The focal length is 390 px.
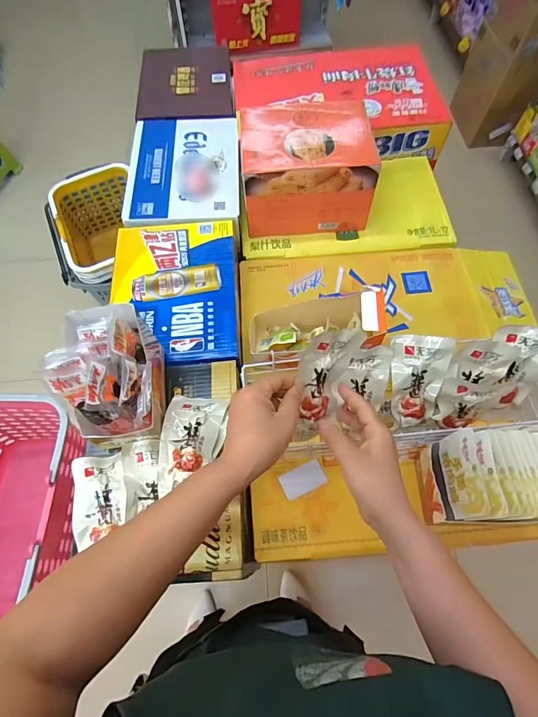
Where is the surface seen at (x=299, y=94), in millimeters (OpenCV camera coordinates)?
(64, -559, 828)

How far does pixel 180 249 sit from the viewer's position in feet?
2.181

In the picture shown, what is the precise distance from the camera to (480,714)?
0.247 m

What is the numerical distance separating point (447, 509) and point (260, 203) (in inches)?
21.03

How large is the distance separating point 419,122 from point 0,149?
2187 millimetres

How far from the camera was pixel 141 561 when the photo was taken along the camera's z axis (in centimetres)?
30.4

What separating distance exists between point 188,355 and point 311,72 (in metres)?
0.727

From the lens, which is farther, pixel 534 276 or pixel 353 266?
pixel 534 276

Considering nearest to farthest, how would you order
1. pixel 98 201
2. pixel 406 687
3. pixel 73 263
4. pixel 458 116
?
pixel 406 687 → pixel 73 263 → pixel 98 201 → pixel 458 116

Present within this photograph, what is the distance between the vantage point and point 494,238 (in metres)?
2.069

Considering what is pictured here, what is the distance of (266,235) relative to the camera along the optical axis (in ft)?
2.422

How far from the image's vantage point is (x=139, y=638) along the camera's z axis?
1071 mm

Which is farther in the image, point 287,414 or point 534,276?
point 534,276

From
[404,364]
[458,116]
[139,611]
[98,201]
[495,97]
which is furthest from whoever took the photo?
[458,116]

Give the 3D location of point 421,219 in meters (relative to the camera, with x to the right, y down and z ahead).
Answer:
(0.288, -0.264, 0.739)

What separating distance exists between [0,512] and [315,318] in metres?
0.814

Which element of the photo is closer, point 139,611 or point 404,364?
point 139,611

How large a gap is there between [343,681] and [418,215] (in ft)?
2.384

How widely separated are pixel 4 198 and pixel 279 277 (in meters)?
2.023

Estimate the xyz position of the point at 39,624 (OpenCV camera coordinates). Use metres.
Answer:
(-0.154, 0.178, 0.262)

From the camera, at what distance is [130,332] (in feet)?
1.518

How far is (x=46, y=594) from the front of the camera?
27.5 cm

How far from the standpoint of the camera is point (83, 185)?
1.430m
